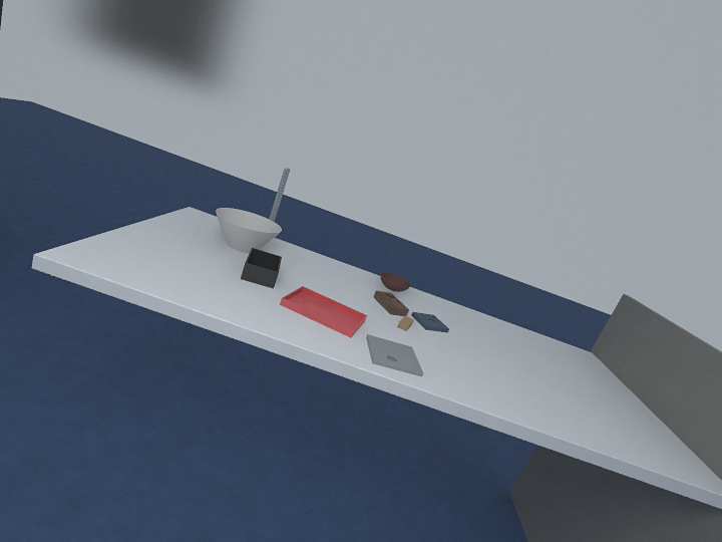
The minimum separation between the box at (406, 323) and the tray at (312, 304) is 86 mm.
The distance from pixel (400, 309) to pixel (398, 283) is 239 mm.
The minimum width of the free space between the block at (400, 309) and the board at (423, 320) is 23 mm.
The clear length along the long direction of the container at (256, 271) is 113 mm.
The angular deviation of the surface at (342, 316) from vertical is 89 deg.
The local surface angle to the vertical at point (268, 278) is 0 deg.
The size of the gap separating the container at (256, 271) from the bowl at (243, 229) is 35 mm.
